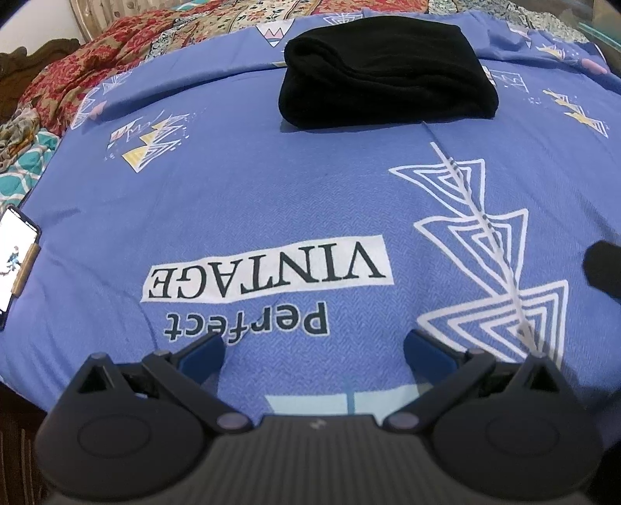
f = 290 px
The depth at the point at x=414, y=383 is 12 cm.
Of the two, the point at x=347, y=456 and the point at x=113, y=130, the one nearest the camera is the point at x=347, y=456.
The estimated distance from the point at x=436, y=137 to the point at x=347, y=456 is 25 cm.
From the point at x=113, y=130 to the point at x=472, y=245 it is 59 cm.
